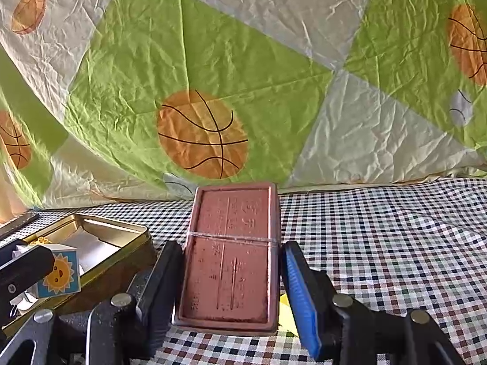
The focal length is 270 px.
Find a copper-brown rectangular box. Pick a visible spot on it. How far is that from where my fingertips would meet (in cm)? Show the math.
Where the fingertips would meet: at (231, 252), depth ≈ 12.9 cm
Copper-brown rectangular box: at (230, 283), depth ≈ 10.5 cm
Forward = object depth - fingertip depth = 10.5 - 12.9 = -2.4 cm
Right of the fingertips ≈ -0.1 cm
Down from the fingertips ≈ 0.6 cm
Total distance = sqrt(forward^2 + right^2 + down^2) = sqrt((-2.4)^2 + (-0.1)^2 + 0.6^2) = 2.5 cm
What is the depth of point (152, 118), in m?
0.462
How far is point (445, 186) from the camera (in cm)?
36.3
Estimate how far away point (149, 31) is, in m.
0.413
